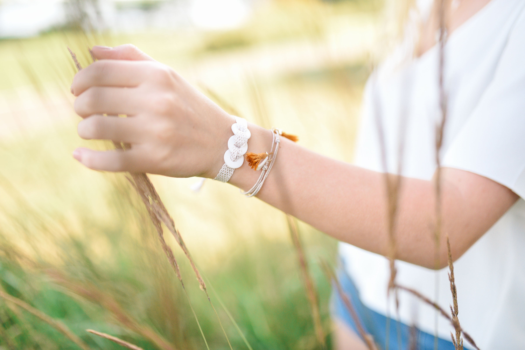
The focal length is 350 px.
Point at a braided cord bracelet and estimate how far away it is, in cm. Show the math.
Position in the image: (265, 164)
Edge pixels: (251, 196), (280, 130)
Span in the image = sqrt((280 - 251)**2 + (196 - 130)**2) = 72 px
Actual span ~ 5.9 cm
Distance = focal length * actual span / span in the image = 350 * 5.9 / 72 = 28.7 cm
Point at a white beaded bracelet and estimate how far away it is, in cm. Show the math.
Position in the image: (234, 150)
Edge pixels: (224, 182), (244, 119)
Span in the image = sqrt((244 - 224)**2 + (182 - 119)**2) = 66 px
Actual span ~ 5.3 cm
Distance = focal length * actual span / span in the image = 350 * 5.3 / 66 = 28.1 cm
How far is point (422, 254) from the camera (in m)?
0.303
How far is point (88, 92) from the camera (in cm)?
23.1
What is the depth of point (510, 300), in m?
0.378
